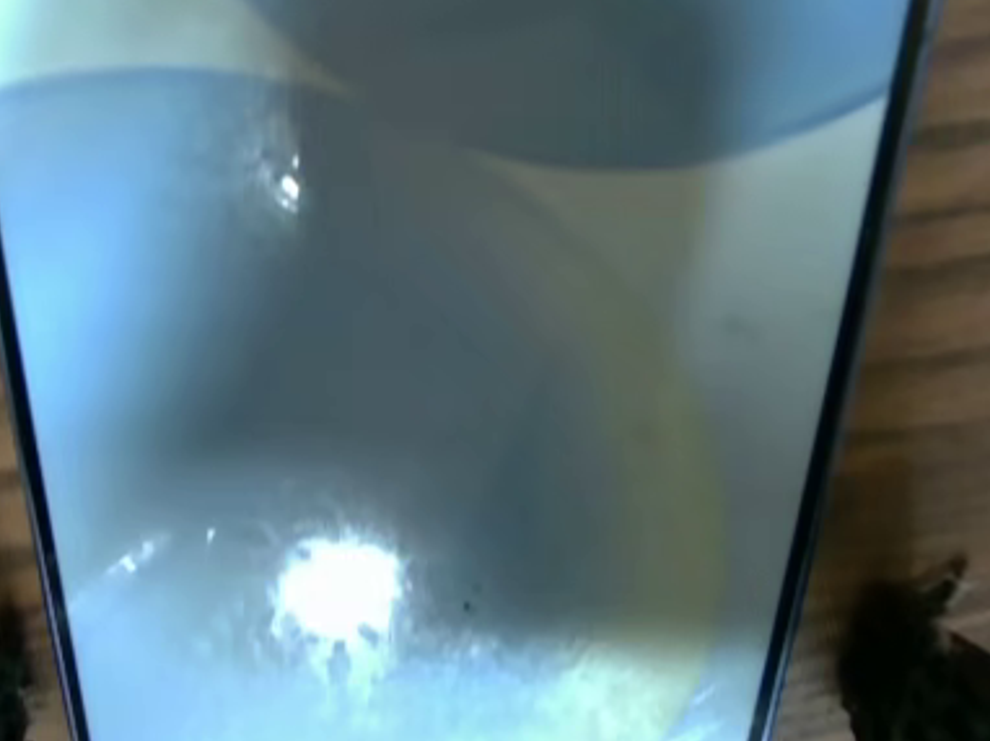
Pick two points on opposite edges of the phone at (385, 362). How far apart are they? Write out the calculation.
True size ≈ 7.7 cm
Endpoints: (6, 362), (853, 362)
Apparent size = 853 - 6 = 847 px
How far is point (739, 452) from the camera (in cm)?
8.0
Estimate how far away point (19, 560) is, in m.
0.092
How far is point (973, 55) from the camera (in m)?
0.072
